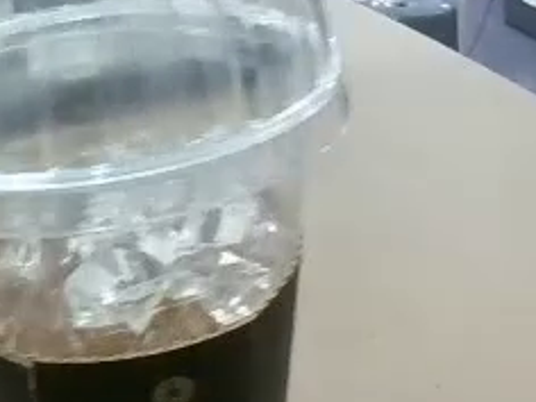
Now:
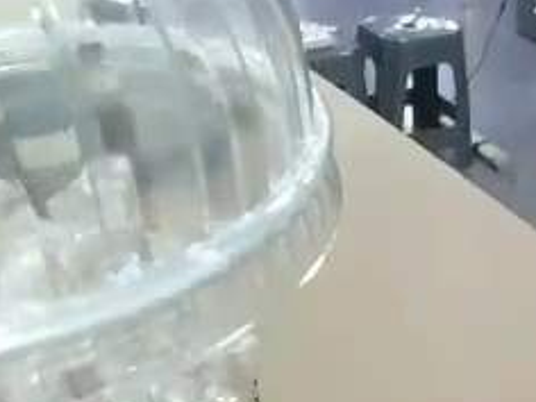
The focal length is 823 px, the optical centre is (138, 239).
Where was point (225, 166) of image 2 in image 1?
moved
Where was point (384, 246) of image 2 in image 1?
[471, 160]
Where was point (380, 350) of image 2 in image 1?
[494, 267]
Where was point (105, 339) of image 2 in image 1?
moved
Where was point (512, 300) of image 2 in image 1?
out of view
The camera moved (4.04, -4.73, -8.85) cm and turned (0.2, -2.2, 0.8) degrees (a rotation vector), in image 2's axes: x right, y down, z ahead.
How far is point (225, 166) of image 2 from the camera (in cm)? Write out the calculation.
In image 1: it moved, so can't triangulate
Estimated depth ≈ 8.4 cm
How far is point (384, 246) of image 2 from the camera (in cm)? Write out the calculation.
In image 1: (471, 160)
Lens distortion: too large to triangulate
Estimated depth ≈ 49.5 cm
